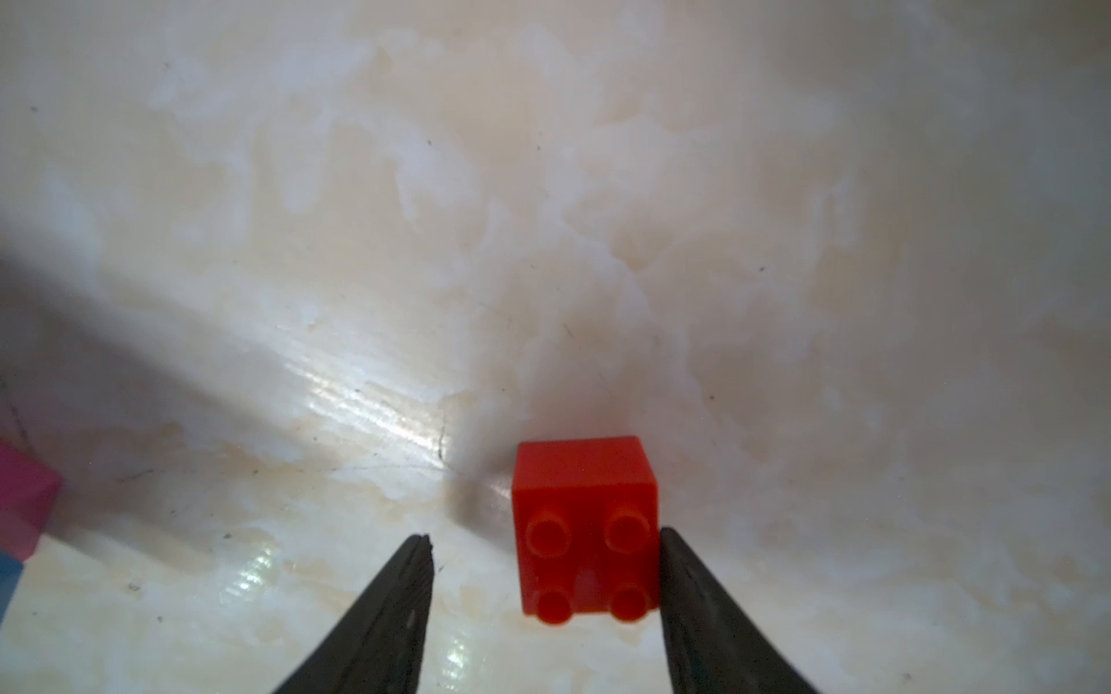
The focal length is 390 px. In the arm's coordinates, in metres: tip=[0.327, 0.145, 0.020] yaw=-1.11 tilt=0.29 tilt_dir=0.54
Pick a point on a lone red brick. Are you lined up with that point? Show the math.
Lone red brick: pixel (587, 528)
Where the gripper would land: (545, 558)
Error right in the image ≈ 0.009 m
Error up in the image ≈ 0.013 m
Image right, in the arm's axes = (cos(yaw), sin(yaw)) = (cos(-1.11), sin(-1.11)) = (0.445, -0.896)
Image up, in the arm's axes = (-sin(yaw), cos(yaw)) = (0.896, 0.445)
Move = error right * image right + error up * image up = 0.009 * (0.445, -0.896) + 0.013 * (0.896, 0.445) = (0.016, -0.002) m
Target = tip + move = (0.327, 0.145) + (0.016, -0.002) = (0.343, 0.143) m
Distance to move = sqrt(0.016^2 + (-0.002)^2) = 0.016 m
Lined up (within 0.02 m)? 0.016 < 0.02, so yes
